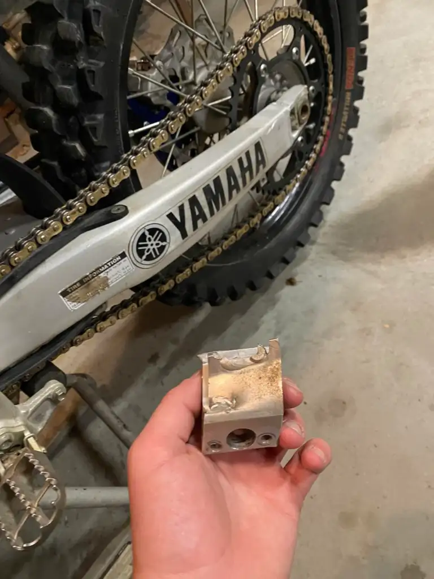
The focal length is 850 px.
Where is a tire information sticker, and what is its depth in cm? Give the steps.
Location: (96, 281)
Edges: (65, 302), (129, 259)
Span in the image = √((129 - 65)² + (302 - 259)²) = 77 px
Physical span ≈ 8.4 cm
Distance from the camera = focal length · physical span / span in the image = 850 · 8.4 / 77 = 92.7 cm
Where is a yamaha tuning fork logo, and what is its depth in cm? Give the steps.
Location: (150, 245)
Edges: (138, 265), (162, 225)
Span in the image = √((162 - 138)² + (265 - 225)²) = 47 px
Physical span ≈ 5.2 cm
Distance from the camera = focal length · physical span / span in the image = 850 · 5.2 / 47 = 94.0 cm
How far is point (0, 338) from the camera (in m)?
0.868
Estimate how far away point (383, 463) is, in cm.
115.4
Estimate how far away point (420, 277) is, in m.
1.337
